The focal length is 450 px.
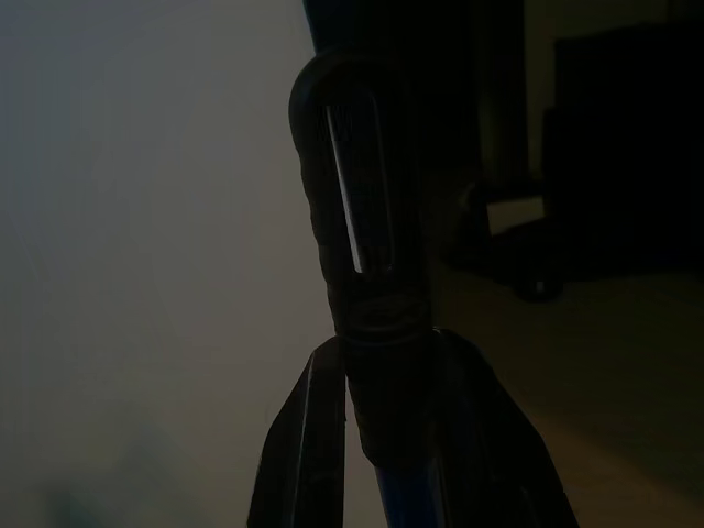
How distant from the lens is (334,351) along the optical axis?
0.312 ft

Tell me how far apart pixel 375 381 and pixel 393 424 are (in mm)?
14

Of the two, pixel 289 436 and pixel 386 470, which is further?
pixel 386 470

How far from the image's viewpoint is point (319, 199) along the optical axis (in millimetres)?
82

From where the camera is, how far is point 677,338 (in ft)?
2.84

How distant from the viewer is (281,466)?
7.2cm

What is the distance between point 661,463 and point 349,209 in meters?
1.00

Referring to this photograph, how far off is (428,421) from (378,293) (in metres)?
0.03

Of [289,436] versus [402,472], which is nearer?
[289,436]

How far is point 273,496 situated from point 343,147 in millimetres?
57

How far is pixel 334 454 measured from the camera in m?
0.07

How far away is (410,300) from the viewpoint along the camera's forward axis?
0.09 metres

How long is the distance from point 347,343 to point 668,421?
97.8cm

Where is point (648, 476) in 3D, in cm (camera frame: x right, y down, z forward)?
(53.2, 40.1, 80.6)

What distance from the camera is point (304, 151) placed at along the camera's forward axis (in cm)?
8.0

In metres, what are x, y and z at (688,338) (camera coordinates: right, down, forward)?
(0.649, 0.162, 0.867)

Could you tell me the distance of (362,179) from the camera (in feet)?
0.26

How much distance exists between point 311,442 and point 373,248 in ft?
0.12

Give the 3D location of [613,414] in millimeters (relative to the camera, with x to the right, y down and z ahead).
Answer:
(486, 297, 832)

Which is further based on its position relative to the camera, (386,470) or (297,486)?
(386,470)

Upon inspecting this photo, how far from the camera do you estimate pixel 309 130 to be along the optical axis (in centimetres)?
7.7
